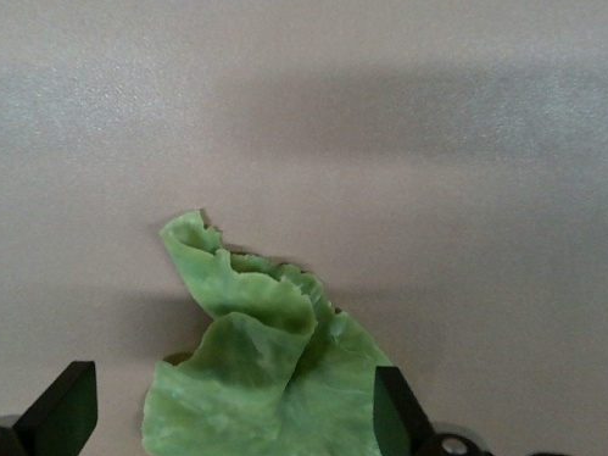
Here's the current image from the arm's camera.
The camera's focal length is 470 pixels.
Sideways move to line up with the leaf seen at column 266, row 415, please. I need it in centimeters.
1.0 cm to the right
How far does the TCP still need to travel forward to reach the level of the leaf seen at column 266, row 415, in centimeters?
About 2.2 cm
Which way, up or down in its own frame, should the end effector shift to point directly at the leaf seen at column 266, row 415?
Down
